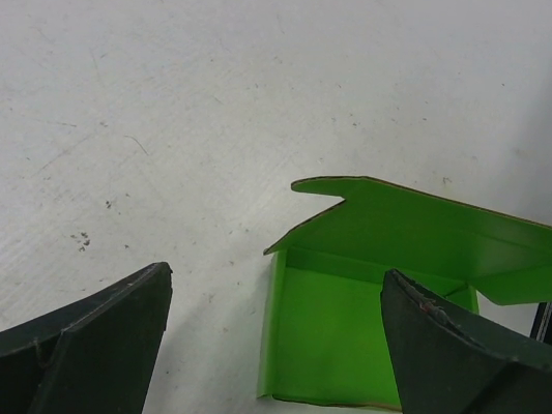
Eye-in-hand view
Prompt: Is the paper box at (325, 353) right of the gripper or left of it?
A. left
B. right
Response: B.

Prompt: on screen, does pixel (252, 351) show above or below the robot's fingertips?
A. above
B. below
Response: B.

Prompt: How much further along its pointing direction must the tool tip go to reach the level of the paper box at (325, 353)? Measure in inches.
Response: 0.5 inches

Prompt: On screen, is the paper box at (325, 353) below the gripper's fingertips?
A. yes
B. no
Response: A.

